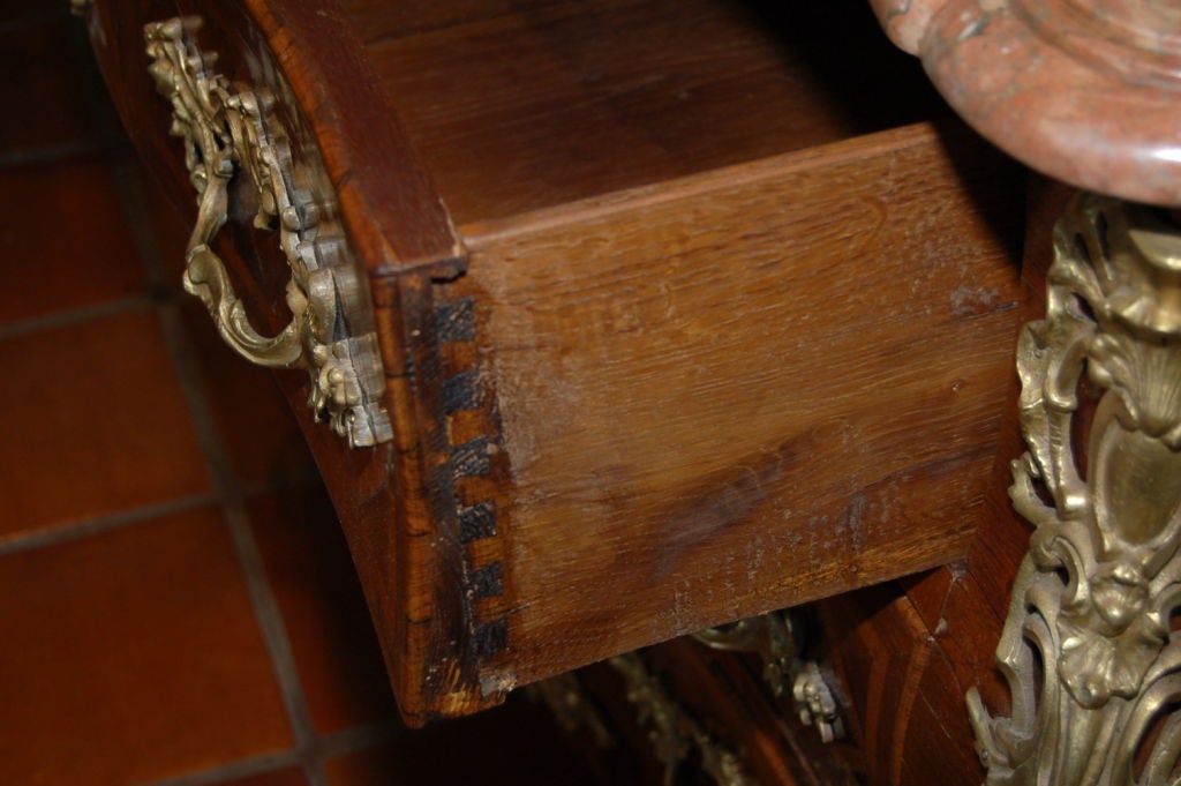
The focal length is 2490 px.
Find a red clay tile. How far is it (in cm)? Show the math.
Position in the image: (323, 608)
Opposite edges: (283, 491), (360, 723)
Apparent size = sqrt((360 - 283)**2 + (723 - 491)**2) = 244 px
Physical size ~ 22.0 cm
Depth = focal length * physical size / apparent size = 2490 * 22.0 / 244 = 224.5 cm
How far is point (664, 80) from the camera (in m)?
1.633
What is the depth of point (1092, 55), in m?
1.074
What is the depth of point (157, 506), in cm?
237.7
